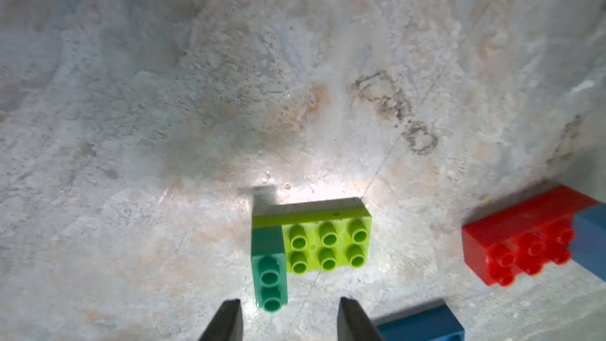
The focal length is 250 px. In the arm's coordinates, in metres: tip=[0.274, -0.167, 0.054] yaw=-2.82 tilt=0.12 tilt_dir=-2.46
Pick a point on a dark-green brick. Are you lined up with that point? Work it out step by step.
Dark-green brick: pixel (268, 274)
Where the gripper would land: (284, 274)
Gap right in the picture ≈ -0.007 m
Gap up in the picture ≈ 0.000 m
Picture right, in the arm's axes = (cos(yaw), sin(yaw)) = (cos(-2.82), sin(-2.82)) = (-0.949, -0.316)
Picture up, in the arm's axes = (-sin(yaw), cos(yaw)) = (0.316, -0.949)
Move = gap right × picture right + gap up × picture up = -0.007 × (-0.949, -0.316) + 0.000 × (0.316, -0.949) = (0.007, 0.002) m
New position = tip + move = (0.274, -0.167) + (0.007, 0.002) = (0.281, -0.165) m
Length of the move = √(0.007² + 0.002²) = 0.007 m
Lined up (within 0.02 m)? 0.007 < 0.02, so yes
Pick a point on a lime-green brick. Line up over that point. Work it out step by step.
Lime-green brick: pixel (327, 248)
Where the gripper would land: (284, 274)
Gap right in the picture ≈ 0.024 m
Gap up in the picture ≈ -0.006 m (measured parallel to the ground, though from here the point appears above the landing spot)
Picture right, in the arm's axes = (cos(yaw), sin(yaw)) = (cos(-2.82), sin(-2.82)) = (-0.949, -0.316)
Picture up, in the arm's axes = (-sin(yaw), cos(yaw)) = (0.316, -0.949)
Move = gap right × picture right + gap up × picture up = 0.024 × (-0.949, -0.316) + (-0.006) × (0.316, -0.949) = (-0.025, -0.002) m
New position = tip + move = (0.274, -0.167) + (-0.025, -0.002) = (0.249, -0.169) m
Length of the move = √((-0.025)² + (-0.002)²) = 0.025 m
Lined up before the move (within 0.02 m)? 0.025 ≥ 0.02, so no
